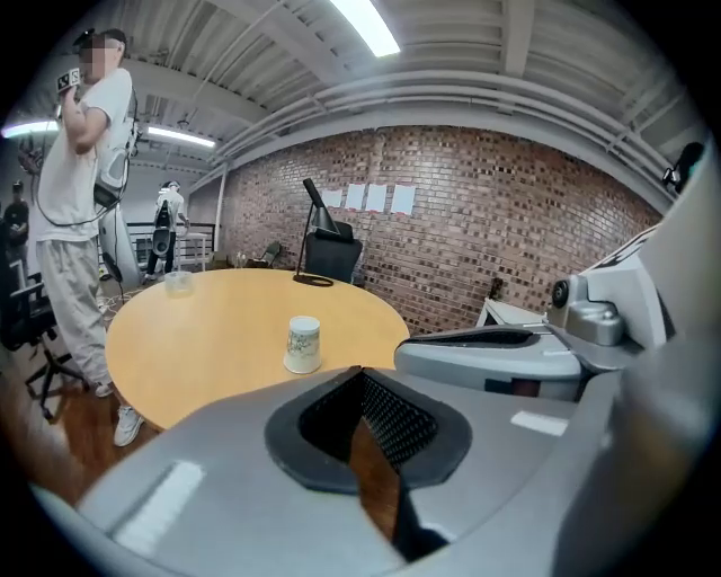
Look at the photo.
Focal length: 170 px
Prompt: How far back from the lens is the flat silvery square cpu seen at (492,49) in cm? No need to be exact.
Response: I can't tell, because I don't see any flat silvery square cpu.

